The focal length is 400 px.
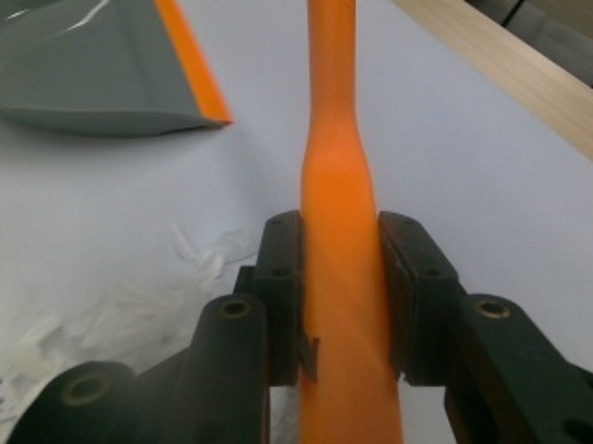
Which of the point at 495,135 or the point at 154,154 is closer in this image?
the point at 154,154

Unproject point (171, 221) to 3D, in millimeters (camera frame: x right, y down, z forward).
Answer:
(-58, 0, 189)

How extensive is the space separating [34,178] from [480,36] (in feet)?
1.128

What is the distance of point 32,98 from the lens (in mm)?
229

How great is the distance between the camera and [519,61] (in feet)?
1.040

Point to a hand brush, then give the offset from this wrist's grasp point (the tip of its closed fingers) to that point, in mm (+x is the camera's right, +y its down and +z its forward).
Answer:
(334,185), offset (-2, -15, -17)

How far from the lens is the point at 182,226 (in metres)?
0.187

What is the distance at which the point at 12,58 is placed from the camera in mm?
248

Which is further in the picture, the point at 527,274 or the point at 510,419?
the point at 527,274

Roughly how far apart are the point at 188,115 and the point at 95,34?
0.385 feet

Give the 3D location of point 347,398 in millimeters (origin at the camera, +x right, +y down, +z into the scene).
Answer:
(10, 33, 76)

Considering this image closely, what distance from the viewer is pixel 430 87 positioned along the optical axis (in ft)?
0.847

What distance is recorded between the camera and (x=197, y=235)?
18.5 centimetres

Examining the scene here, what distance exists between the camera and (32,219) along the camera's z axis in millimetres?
185

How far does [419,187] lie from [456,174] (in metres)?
0.025

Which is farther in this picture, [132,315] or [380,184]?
[380,184]

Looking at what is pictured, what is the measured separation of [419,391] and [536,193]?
0.130m

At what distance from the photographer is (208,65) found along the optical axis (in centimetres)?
25.8
